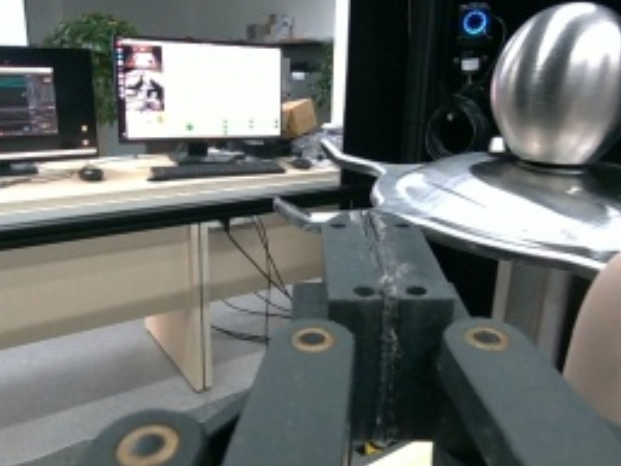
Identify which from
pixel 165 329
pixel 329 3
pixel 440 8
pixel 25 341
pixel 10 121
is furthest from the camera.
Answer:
pixel 329 3

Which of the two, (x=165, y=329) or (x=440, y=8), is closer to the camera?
(x=440, y=8)

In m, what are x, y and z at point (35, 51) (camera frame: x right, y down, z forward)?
(-0.894, -0.590, 1.700)

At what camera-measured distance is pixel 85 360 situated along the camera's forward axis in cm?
213.2

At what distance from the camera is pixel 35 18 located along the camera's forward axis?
209.05 inches

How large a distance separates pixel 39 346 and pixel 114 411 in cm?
62.9

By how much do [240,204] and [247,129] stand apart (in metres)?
0.93

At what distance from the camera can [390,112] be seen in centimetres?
144.2

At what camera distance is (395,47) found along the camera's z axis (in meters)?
1.38

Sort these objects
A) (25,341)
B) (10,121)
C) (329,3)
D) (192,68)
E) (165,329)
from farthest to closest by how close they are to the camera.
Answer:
(329,3), (165,329), (192,68), (10,121), (25,341)

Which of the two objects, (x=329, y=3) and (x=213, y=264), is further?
(x=329, y=3)

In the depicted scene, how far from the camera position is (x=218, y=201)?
3.913ft

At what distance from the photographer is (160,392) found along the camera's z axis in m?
1.93

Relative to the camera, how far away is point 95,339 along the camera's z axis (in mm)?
2299

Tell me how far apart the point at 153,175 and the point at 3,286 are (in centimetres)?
54.4

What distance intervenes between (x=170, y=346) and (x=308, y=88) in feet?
15.34

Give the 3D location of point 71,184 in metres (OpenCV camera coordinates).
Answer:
(-0.731, -0.149, 1.616)

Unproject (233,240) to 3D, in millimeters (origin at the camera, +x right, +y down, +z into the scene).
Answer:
(-260, 24, 1788)

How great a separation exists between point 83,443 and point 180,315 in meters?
0.51

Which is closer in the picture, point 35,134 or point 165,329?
point 35,134

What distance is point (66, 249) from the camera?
5.019ft

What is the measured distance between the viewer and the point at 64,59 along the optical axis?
1751 millimetres

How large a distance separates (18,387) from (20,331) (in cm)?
56.0
